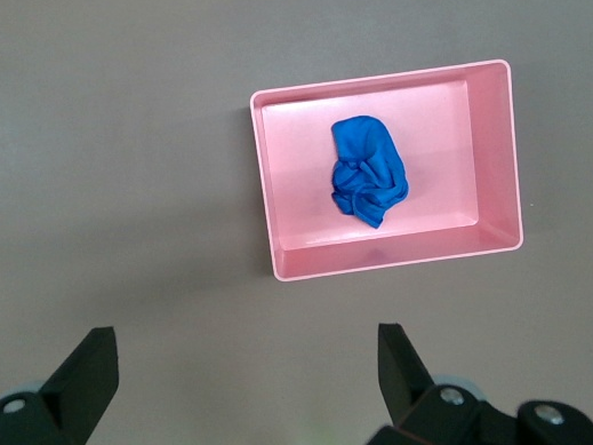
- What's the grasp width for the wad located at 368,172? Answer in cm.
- approximately 10.0 centimetres
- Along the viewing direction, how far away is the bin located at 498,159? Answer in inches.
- approximately 22.9 inches
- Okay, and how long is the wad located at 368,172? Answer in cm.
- approximately 15.6 centimetres
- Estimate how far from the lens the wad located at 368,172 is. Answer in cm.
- approximately 60.7 centimetres
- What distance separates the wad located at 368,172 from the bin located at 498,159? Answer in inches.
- approximately 6.7 inches
